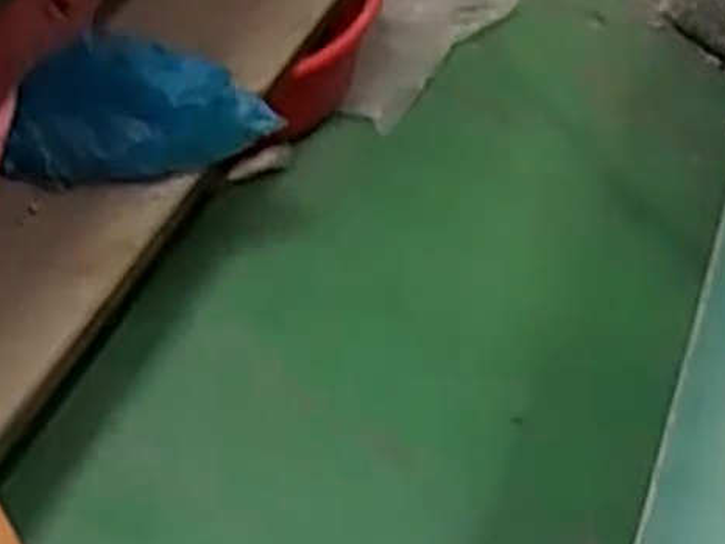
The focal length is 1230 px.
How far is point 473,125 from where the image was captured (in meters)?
1.614

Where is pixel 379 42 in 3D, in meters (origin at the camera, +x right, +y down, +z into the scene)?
(0.024, -0.321, 1.711)

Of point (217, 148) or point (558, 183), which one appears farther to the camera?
point (558, 183)

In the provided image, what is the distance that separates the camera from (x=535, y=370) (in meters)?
1.323

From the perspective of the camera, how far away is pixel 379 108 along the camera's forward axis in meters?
1.619

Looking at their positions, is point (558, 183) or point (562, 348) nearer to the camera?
point (562, 348)

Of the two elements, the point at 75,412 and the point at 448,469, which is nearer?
the point at 448,469

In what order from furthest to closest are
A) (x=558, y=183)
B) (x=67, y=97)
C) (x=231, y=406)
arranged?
1. (x=558, y=183)
2. (x=231, y=406)
3. (x=67, y=97)

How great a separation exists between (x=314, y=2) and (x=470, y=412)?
21.73 inches

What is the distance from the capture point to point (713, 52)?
162.9 centimetres

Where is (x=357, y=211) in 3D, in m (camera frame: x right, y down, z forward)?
(-0.006, -0.076, 1.537)

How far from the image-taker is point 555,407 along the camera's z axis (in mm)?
1284

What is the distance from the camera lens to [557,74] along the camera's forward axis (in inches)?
65.06

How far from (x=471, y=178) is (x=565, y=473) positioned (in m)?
0.466

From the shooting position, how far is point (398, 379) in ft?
4.449

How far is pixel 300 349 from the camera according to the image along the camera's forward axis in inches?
55.20

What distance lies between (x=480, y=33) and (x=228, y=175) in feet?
1.355

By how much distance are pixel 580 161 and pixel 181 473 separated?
0.631 metres

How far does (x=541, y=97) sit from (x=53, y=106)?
67.9 cm

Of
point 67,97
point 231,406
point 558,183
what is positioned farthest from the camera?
point 558,183

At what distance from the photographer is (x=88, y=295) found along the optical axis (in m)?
1.218

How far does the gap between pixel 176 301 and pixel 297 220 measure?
180 millimetres

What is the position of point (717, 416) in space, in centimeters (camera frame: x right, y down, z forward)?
(13.6, 5.6, 47.3)
